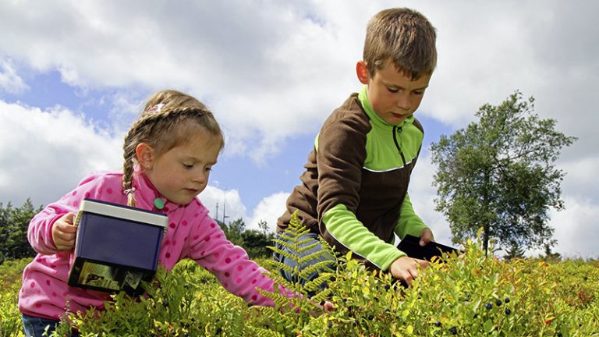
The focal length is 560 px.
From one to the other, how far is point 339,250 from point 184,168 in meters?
1.10

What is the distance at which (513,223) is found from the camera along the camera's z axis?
1594 inches

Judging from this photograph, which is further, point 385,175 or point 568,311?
point 385,175

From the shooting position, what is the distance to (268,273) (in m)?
2.38

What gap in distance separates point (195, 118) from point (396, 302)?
1.80 meters

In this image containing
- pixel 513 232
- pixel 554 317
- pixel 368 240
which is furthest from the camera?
pixel 513 232

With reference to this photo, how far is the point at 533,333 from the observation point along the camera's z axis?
169cm

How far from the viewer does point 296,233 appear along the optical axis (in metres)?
2.07

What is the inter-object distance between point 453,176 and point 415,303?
40.7 m

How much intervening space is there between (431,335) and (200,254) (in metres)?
1.98

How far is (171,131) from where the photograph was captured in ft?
10.3

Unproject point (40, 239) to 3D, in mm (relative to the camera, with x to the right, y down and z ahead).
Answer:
(-1332, 363, 2883)

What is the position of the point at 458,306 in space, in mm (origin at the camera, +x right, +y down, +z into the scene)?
(456, 396, 1604)

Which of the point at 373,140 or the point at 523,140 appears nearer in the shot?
the point at 373,140

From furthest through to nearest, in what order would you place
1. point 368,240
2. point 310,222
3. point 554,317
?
point 310,222 > point 368,240 > point 554,317

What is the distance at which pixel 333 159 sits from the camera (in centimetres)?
358

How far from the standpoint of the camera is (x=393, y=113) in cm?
374

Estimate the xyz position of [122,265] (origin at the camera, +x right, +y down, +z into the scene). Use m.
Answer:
(-0.75, 0.41, 2.38)

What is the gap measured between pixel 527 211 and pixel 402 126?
129 feet

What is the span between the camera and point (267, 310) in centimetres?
200

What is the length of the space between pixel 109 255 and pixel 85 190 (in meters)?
0.90

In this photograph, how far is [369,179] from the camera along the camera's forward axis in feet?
12.7

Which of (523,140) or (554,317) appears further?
(523,140)
